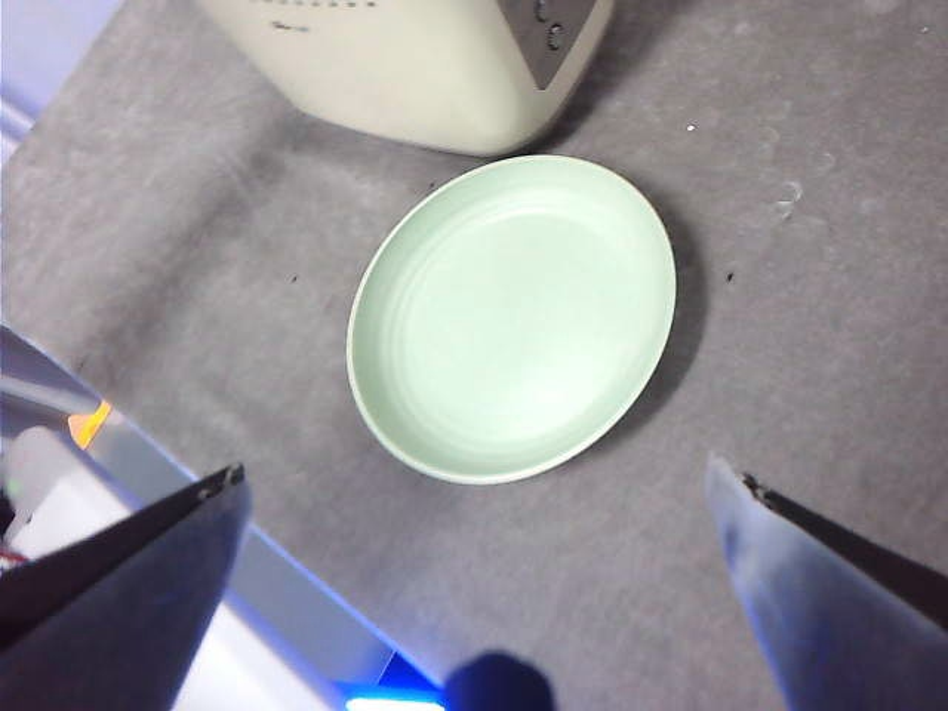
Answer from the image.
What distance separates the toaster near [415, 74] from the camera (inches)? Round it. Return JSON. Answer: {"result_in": 15}
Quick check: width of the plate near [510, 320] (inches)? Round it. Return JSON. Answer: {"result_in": 8}
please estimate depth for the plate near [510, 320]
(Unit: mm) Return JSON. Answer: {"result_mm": 390}
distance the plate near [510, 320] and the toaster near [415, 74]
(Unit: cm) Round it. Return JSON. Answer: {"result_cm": 15}
